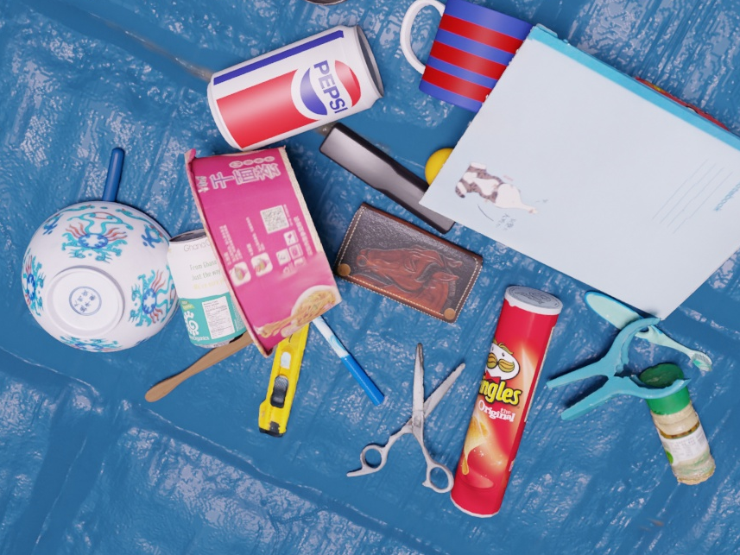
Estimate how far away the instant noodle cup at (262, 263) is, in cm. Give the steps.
Edge pixels: (189, 150), (269, 355)
Physical span parallel to the image plane ≈ 18.2 cm
Span in pixels = √((269 − 189)² + (355 − 150)²) = 220 px
Focal length ≈ 790 px
Distance from the camera = focal length × physical span ÷ span in pixels = 790 × 18.2 ÷ 220 = 65.4 cm
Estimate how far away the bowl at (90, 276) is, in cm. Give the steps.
Edge pixels: (21, 280), (173, 281)
Physical span parallel to the image plane ≈ 13.5 cm
Span in pixels = √((173 − 21)² + (281 − 280)²) = 152 px
Distance from the camera = focal length × physical span ÷ span in pixels = 790 × 13.5 ÷ 152 = 70.2 cm
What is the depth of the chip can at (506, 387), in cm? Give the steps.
Edge pixels: (537, 289), (467, 513)
Physical span parallel to the image plane ≈ 21.7 cm
Span in pixels = √((537 − 467)² + (513 − 289)²) = 235 px
Distance from the camera = focal length × physical span ÷ span in pixels = 790 × 21.7 ÷ 235 = 72.9 cm
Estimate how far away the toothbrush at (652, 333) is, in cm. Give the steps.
Edge pixels: (585, 294), (709, 371)
Physical span parallel to the image plane ≈ 13.2 cm
Span in pixels = √((709 − 585)² + (371 − 294)²) = 146 px
Distance from the camera = focal length × physical span ÷ span in pixels = 790 × 13.2 ÷ 146 = 71.4 cm
